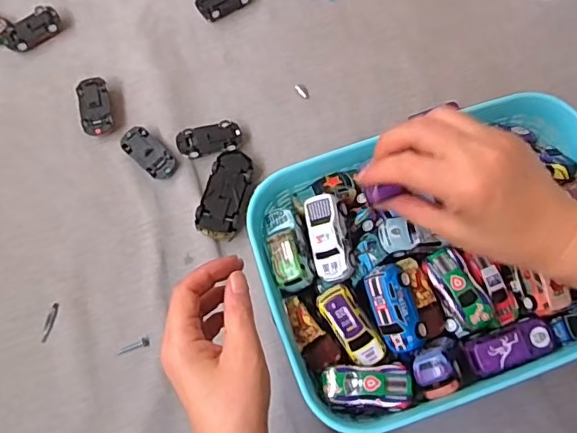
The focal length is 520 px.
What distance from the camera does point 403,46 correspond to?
1.995 ft

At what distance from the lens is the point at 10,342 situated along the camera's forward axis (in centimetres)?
49.7

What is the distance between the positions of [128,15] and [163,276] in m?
0.317

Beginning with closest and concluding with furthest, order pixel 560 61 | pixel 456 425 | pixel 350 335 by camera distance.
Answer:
pixel 350 335, pixel 456 425, pixel 560 61

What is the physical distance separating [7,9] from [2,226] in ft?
0.891

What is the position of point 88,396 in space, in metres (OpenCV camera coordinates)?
(-0.179, 0.162, 0.476)

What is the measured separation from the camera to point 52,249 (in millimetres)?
530

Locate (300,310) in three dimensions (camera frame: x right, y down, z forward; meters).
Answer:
(0.009, 0.069, 0.379)

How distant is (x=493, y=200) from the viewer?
29.0 centimetres

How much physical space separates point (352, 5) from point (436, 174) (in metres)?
0.407

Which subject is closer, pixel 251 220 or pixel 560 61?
pixel 251 220

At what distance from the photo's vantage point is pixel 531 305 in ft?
1.257

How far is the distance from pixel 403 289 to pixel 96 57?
0.449m

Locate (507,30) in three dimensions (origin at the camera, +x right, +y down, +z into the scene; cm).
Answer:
(25.7, -21.7, 61.6)

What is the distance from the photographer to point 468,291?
0.367 m

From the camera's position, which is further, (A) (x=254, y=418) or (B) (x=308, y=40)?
(B) (x=308, y=40)

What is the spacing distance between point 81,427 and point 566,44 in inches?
25.53

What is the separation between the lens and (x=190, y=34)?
24.56 inches

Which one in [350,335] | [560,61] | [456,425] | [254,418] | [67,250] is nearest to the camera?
[254,418]

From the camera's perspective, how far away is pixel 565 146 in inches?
16.49

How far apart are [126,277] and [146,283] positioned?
0.84 inches

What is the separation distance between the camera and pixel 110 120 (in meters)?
0.573

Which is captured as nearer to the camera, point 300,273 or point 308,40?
point 300,273
